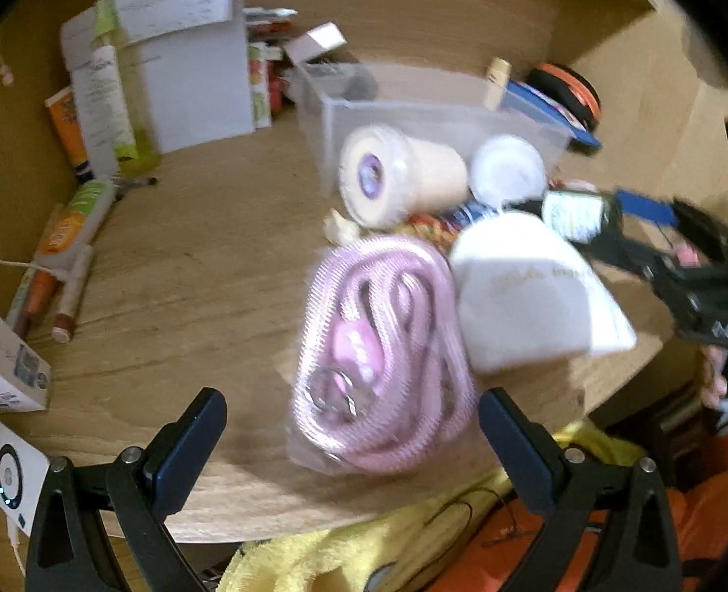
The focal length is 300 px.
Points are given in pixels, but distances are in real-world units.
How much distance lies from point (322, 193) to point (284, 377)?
151 millimetres

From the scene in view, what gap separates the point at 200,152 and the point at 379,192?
24.1 cm

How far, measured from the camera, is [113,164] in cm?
23.6

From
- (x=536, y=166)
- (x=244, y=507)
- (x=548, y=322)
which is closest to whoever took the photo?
(x=244, y=507)

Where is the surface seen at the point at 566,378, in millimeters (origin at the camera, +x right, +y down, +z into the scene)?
(121, 48, 147)

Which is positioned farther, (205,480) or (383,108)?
(383,108)

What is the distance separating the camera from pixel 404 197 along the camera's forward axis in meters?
0.176

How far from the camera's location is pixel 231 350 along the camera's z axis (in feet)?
0.479

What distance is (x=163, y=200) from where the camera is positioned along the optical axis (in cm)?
22.2

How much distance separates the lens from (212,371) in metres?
0.138

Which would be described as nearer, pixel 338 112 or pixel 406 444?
pixel 406 444

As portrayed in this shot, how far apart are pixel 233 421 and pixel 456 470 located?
10.6 cm

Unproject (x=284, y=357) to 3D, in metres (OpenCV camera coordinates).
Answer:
(-0.040, 0.031, 0.146)

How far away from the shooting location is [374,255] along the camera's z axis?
144mm

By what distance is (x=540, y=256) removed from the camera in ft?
0.461

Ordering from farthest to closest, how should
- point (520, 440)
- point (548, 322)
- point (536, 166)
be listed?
point (536, 166) → point (548, 322) → point (520, 440)

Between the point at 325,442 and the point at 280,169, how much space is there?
23.3 centimetres

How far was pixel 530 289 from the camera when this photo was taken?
132 mm

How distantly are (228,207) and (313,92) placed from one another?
0.111 metres

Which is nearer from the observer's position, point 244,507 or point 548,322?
point 244,507

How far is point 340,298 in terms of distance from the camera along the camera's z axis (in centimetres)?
13.3

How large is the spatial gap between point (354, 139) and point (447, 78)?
9.41 inches

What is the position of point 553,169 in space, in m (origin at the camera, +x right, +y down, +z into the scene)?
(0.250, -0.167, 0.319)
